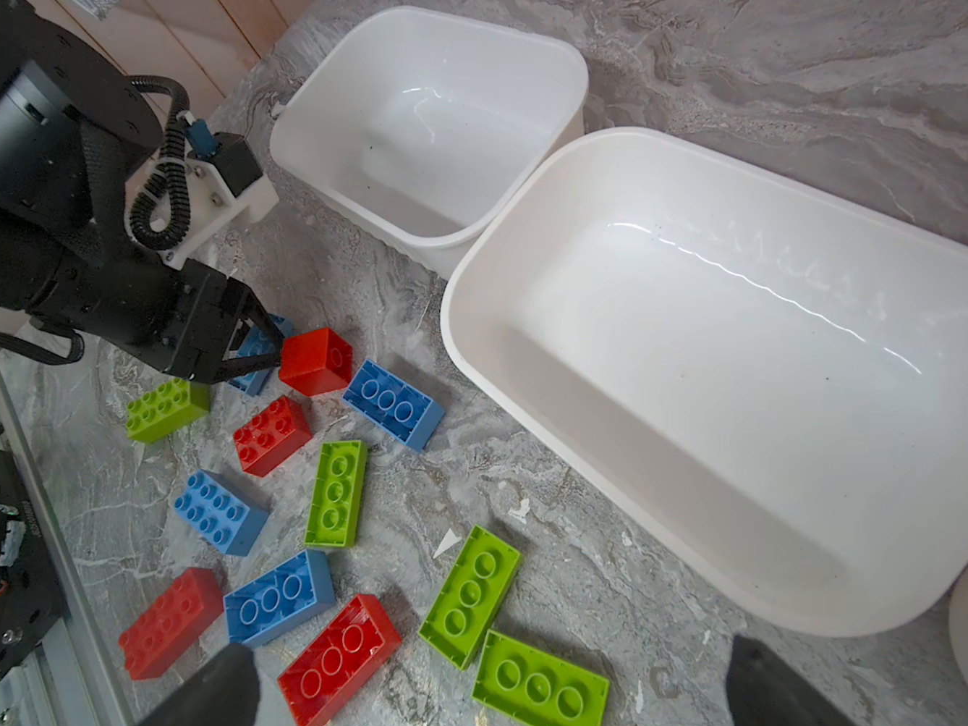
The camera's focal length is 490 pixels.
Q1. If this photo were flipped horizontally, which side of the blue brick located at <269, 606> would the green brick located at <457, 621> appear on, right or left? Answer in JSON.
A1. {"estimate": "left"}

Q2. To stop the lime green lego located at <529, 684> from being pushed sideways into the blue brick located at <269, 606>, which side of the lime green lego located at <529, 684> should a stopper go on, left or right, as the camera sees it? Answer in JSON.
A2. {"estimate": "left"}

